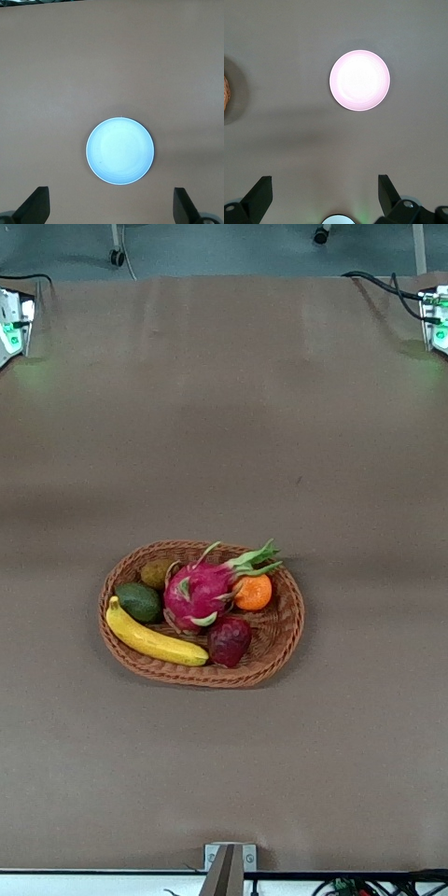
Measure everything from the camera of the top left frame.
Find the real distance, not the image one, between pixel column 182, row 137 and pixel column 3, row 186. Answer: roughly 0.576 m
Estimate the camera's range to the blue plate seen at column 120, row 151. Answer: roughly 0.629 m
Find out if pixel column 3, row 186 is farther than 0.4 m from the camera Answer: yep
